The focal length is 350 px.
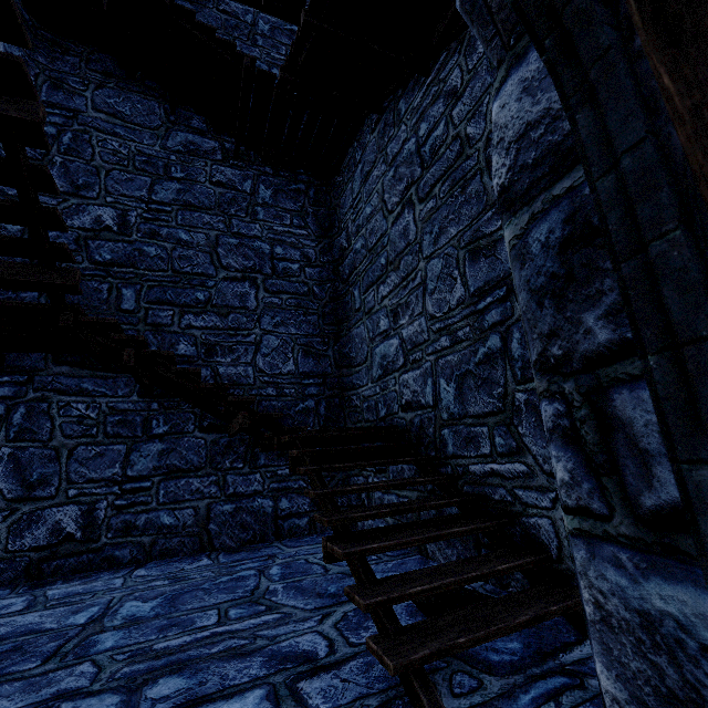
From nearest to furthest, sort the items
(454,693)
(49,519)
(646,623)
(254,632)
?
(646,623) → (454,693) → (254,632) → (49,519)

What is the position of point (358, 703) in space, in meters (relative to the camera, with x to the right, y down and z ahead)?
(0.03, 1.99, 2.02)

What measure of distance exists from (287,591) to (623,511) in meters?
3.77

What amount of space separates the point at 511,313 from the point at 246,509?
523 centimetres

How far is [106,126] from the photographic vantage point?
6902mm

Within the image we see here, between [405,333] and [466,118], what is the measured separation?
272 centimetres

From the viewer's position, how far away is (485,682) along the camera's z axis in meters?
2.12

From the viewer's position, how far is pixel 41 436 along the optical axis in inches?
207

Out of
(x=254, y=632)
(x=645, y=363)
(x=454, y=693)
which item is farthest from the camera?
(x=254, y=632)

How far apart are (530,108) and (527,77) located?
13 centimetres

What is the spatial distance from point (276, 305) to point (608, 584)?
685 centimetres

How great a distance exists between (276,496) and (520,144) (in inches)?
246

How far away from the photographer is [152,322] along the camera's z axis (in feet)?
20.5

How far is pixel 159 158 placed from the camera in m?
7.14

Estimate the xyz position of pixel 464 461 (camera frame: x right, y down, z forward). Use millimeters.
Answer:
(1227, 1203, 3947)

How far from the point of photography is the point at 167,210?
6.91m

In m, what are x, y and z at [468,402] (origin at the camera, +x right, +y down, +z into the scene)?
(1.27, 0.53, 3.92)

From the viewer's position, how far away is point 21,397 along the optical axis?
5.28 metres

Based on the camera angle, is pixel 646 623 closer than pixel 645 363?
No

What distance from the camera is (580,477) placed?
1126mm

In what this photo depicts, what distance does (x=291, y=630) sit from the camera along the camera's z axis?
293cm

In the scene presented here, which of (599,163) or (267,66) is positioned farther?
(267,66)
